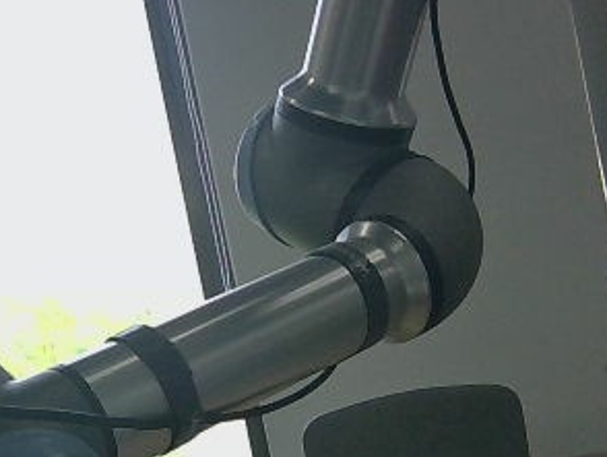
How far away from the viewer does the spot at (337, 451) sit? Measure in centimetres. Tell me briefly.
Estimated at 182.1 centimetres.
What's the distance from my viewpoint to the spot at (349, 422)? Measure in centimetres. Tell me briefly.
The depth is 184.4 centimetres.
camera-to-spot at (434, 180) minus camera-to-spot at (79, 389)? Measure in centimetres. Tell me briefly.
18.7 centimetres.
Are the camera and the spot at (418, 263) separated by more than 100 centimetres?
No.
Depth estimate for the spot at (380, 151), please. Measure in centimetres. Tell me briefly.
Maybe 67.2 centimetres.
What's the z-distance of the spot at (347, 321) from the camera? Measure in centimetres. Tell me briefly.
The camera is 57.2 centimetres from the spot at (347, 321).
